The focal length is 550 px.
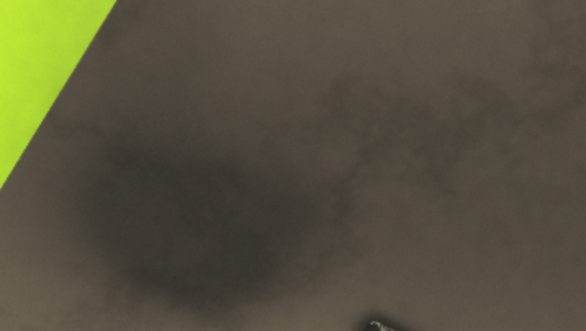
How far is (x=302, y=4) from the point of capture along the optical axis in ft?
0.480

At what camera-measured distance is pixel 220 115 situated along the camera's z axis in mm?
160

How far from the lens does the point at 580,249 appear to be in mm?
183

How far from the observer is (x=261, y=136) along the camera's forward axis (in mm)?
164

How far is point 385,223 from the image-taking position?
0.178 m

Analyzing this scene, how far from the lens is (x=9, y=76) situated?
6.09 inches

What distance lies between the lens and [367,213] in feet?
0.577

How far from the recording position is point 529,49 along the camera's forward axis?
15.3 cm

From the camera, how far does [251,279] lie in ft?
0.613
